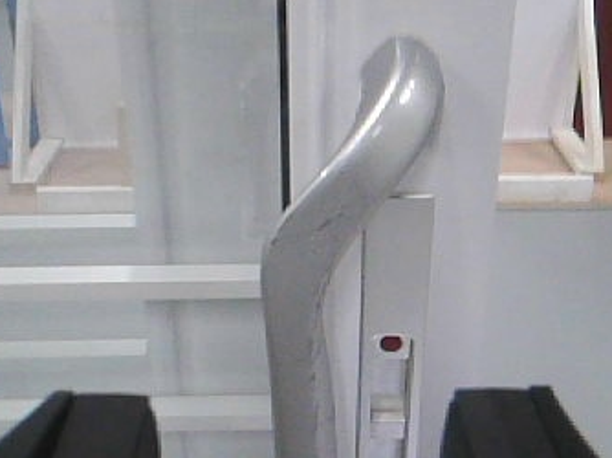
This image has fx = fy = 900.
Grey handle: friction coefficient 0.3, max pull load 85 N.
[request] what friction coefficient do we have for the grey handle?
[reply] 0.3
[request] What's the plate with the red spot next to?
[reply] It's next to the curved grey handle, just to its right.
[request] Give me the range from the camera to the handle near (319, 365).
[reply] about 33.8 centimetres
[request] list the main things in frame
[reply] curved grey handle, latch plate with red spot, pale door panel, white bars, white frames, dark gripper tips
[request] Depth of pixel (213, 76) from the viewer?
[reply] about 35.2 centimetres
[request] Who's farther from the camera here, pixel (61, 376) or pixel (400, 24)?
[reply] pixel (61, 376)
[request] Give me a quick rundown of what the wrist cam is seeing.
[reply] A curved, silver-grey handle with some scuffs stands in front of a pale door or panel, with a latch plate that has a small red spot beside it. White horizontal bars show on the left, and white frames sit on tan surfaces at both sides. Two dark gripper fingertips poke in at the bottom.
